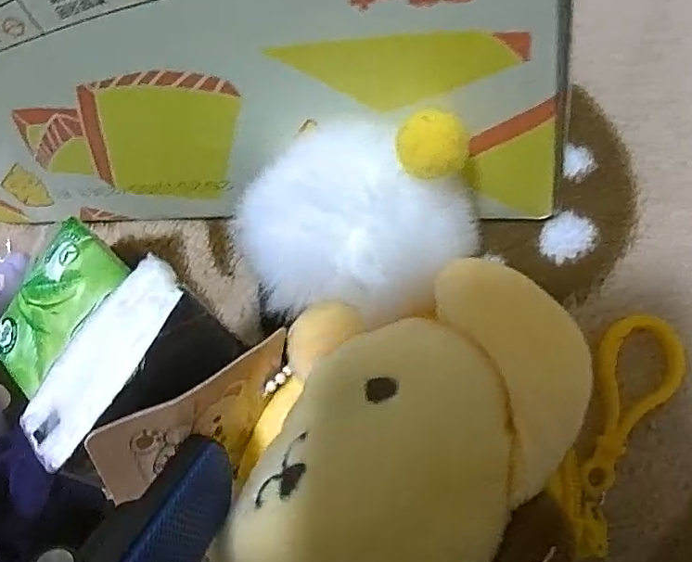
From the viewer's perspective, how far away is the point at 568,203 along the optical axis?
0.160 meters

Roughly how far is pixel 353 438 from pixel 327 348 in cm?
2.2

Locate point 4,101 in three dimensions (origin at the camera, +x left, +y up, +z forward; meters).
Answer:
(0.109, 0.053, 0.148)

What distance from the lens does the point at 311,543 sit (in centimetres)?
9.4

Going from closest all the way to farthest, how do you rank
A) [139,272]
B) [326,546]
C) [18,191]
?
[326,546] < [139,272] < [18,191]

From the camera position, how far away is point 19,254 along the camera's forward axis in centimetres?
21.7

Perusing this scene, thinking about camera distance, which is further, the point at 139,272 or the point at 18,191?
the point at 18,191

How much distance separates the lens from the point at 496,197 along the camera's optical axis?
149 mm

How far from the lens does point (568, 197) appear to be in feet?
0.526

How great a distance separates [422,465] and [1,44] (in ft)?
0.478

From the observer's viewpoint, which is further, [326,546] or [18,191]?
[18,191]

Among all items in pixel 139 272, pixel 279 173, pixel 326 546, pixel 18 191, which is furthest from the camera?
pixel 18 191

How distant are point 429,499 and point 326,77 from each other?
0.293ft

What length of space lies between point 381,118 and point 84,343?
0.270 feet

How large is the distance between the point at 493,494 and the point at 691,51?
18.2cm

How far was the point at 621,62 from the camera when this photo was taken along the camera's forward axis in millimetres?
182

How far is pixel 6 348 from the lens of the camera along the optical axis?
0.159 meters

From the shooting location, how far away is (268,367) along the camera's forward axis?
11.8 centimetres

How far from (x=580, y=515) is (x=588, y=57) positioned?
0.160m

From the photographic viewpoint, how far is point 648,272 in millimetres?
142

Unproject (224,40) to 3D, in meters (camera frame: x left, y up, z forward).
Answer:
(0.028, 0.051, 0.116)

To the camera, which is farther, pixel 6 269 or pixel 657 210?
pixel 6 269

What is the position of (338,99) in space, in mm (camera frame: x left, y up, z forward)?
(3, 41, 127)
